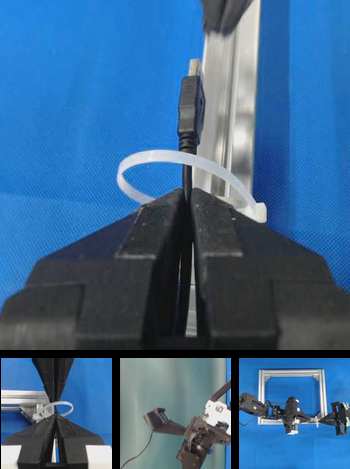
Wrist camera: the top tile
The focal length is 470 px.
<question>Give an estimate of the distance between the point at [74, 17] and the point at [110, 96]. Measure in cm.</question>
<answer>7.0 cm.</answer>
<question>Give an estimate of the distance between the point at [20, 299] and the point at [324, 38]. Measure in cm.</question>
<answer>27.7 cm.</answer>
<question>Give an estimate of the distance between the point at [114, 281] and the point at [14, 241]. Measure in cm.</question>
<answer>17.7 cm.</answer>
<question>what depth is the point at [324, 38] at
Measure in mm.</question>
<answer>297 mm.</answer>
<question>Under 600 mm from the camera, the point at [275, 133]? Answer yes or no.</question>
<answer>Yes.</answer>
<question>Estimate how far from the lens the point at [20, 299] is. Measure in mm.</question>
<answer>69 mm.</answer>
